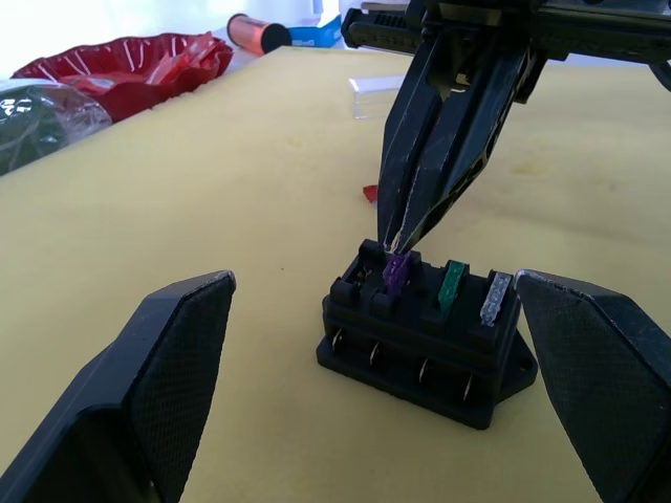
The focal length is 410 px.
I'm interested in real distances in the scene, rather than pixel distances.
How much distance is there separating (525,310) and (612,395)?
3.4 centimetres

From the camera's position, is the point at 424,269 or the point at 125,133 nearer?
the point at 424,269

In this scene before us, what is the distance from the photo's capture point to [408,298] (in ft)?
0.477

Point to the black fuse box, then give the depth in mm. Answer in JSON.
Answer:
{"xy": [420, 340], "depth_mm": 136}

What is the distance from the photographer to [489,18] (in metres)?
0.125

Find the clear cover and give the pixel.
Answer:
(380, 97)

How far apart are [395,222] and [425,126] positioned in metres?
0.032

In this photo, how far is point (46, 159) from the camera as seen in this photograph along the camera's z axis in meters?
0.344

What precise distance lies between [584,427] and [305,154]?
26.1cm

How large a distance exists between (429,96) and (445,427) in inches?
4.26

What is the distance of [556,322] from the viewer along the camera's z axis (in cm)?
8.5

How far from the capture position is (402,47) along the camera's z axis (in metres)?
0.165

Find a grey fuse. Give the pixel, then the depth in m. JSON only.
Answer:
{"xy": [494, 300], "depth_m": 0.132}

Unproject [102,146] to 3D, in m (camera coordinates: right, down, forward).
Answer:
(-0.202, -0.092, 0.356)

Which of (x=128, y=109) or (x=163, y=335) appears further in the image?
(x=128, y=109)

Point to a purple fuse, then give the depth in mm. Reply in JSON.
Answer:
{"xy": [395, 275], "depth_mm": 143}

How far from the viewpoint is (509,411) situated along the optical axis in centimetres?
14.1

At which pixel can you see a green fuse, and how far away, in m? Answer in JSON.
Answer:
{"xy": [452, 286], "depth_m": 0.140}

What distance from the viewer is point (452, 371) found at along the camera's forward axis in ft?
0.447

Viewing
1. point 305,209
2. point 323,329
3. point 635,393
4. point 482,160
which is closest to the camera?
point 635,393

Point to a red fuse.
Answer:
(369, 194)

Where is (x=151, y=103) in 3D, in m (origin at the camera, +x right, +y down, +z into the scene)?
(-0.189, -0.153, 0.424)

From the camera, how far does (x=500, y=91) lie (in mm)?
123
